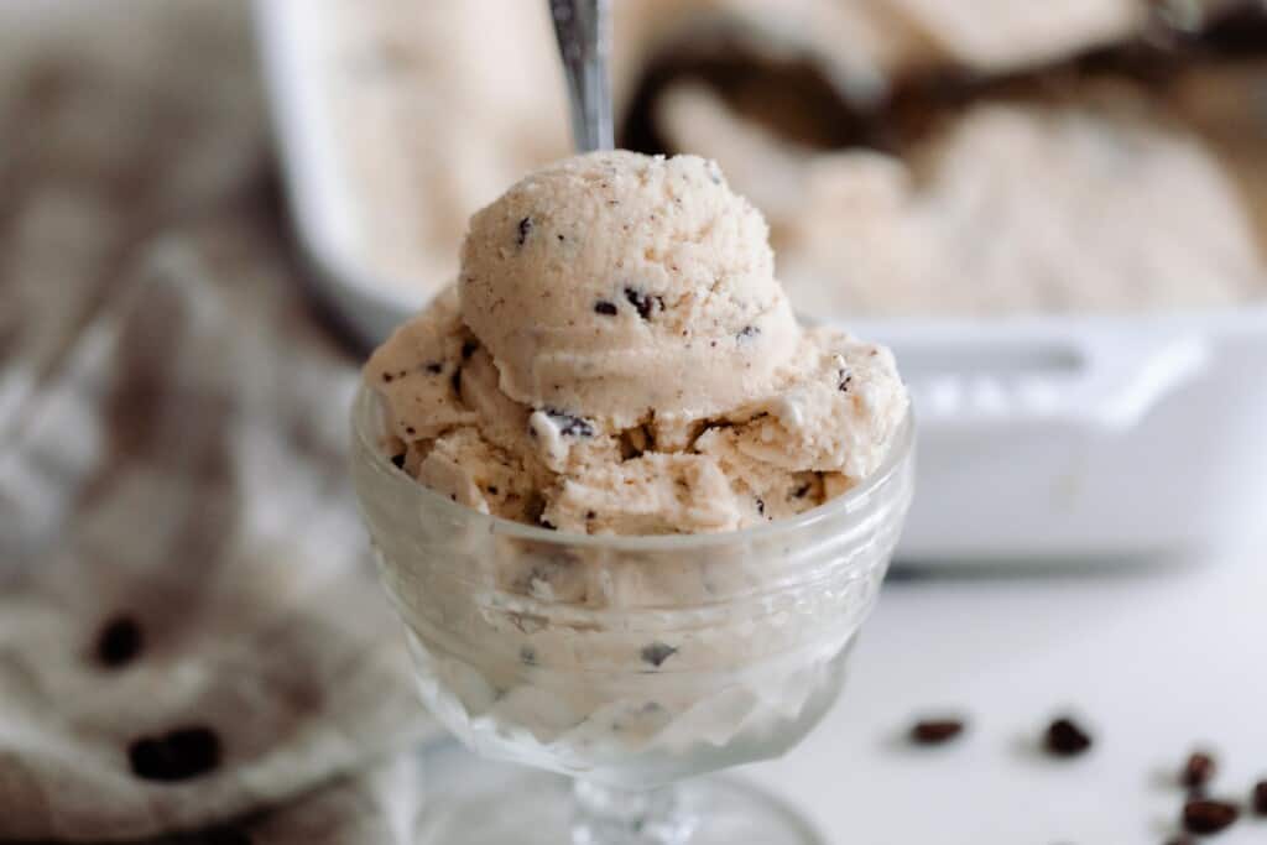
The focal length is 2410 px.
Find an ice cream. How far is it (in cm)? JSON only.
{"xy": [627, 441], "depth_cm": 39.8}
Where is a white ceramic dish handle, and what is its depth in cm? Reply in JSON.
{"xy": [1047, 375], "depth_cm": 52.0}
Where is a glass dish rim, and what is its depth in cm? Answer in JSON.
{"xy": [636, 542], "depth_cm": 37.9}
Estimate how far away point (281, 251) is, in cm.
66.5
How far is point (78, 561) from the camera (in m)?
0.557
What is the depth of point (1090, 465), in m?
0.532
